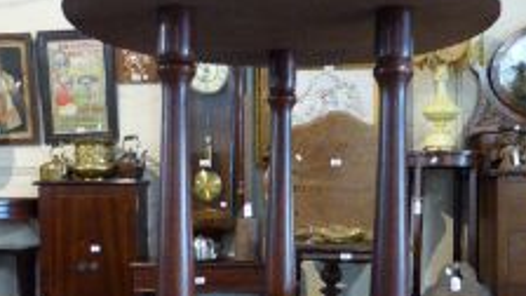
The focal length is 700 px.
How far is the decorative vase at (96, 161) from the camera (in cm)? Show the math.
Edge pixels: (70, 165), (116, 165)
Actual size: about 16.4 cm
Size in the image = 116 - 70 = 46 px
Depth = focal length * actual size / size in the image = 700 * 16.4 / 46 = 249.6 cm
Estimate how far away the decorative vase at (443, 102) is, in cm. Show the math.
Edge pixels: (441, 64), (440, 151)
Actual size: about 31.1 cm
Size in the image = sqrt((441 - 440)^2 + (151 - 64)^2) = 87 px
Depth = focal length * actual size / size in the image = 700 * 31.1 / 87 = 250.2 cm
